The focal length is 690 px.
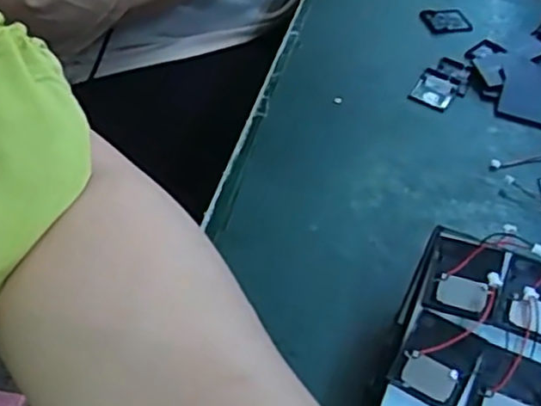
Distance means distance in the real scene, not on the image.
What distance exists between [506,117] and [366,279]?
15.9cm

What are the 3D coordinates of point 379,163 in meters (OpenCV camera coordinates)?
(0.061, -0.022, 0.382)

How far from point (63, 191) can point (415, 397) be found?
14.7 centimetres

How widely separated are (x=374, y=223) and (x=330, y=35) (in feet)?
0.555

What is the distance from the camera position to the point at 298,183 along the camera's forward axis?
0.362 metres

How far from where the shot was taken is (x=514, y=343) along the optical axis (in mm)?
240

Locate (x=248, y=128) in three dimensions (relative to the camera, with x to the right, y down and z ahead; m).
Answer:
(-0.013, -0.042, 0.393)

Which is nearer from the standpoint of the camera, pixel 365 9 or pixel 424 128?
pixel 424 128

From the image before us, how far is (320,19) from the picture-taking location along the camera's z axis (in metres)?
0.474

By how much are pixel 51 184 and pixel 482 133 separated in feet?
0.849

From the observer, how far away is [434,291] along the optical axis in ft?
0.822

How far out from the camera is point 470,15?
0.496 m

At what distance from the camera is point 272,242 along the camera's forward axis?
33.2cm

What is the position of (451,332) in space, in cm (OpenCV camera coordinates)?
(6.4, 4.6, 24.3)

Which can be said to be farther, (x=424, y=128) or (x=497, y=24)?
(x=497, y=24)

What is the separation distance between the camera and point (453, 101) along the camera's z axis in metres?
0.426

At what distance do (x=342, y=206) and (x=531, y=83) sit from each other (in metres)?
0.172

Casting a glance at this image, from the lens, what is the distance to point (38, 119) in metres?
0.244

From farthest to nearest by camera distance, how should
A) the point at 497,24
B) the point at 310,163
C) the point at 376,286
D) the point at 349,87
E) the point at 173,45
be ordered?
the point at 173,45
the point at 497,24
the point at 349,87
the point at 310,163
the point at 376,286

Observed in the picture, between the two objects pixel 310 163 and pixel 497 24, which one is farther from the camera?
pixel 497 24

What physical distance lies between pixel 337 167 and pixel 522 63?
0.533ft

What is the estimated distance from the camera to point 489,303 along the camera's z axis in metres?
0.244

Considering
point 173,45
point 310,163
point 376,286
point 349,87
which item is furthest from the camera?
point 173,45
